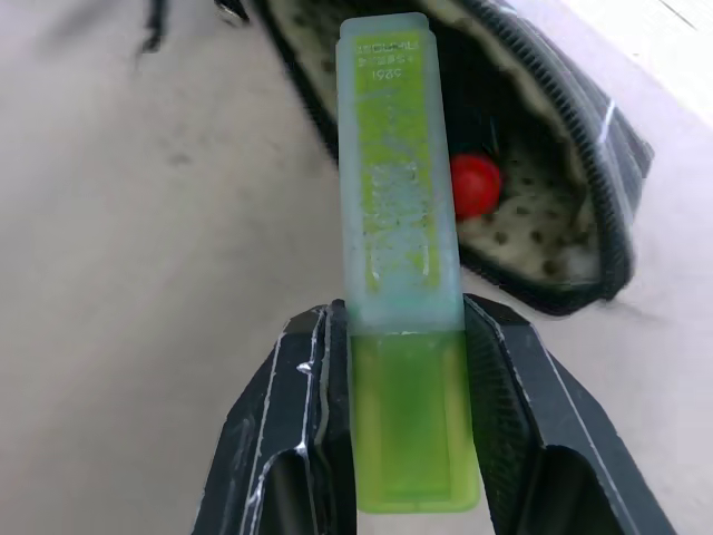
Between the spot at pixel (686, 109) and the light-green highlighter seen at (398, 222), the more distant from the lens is the spot at pixel (686, 109).
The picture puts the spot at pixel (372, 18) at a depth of 11 centimetres.
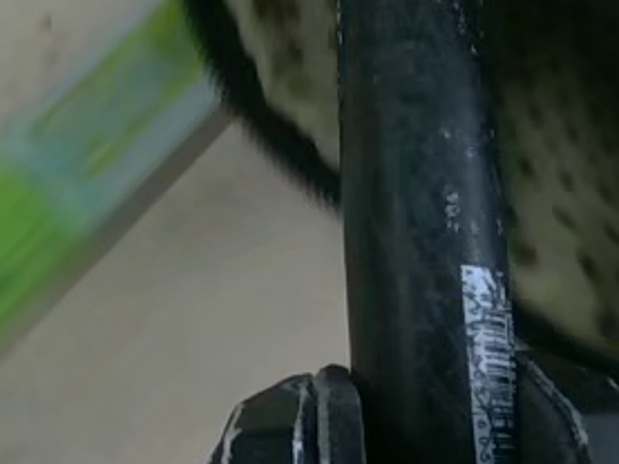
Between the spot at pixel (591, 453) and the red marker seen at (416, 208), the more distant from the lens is the red marker seen at (416, 208).
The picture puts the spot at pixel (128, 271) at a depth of 17 centimetres.
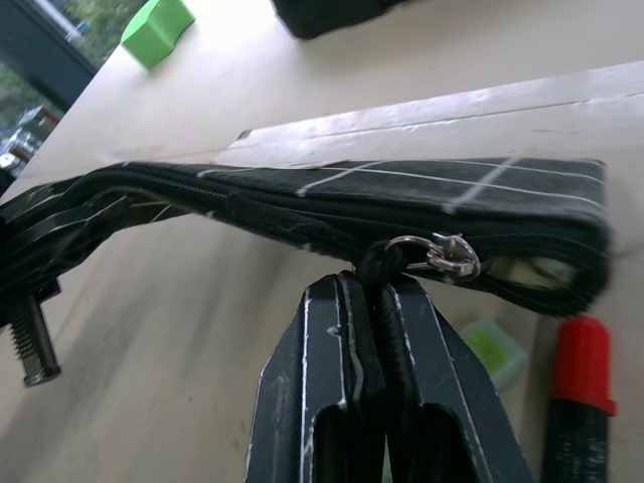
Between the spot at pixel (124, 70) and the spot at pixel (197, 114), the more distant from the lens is the spot at pixel (124, 70).
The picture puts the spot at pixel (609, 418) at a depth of 13 centimetres.
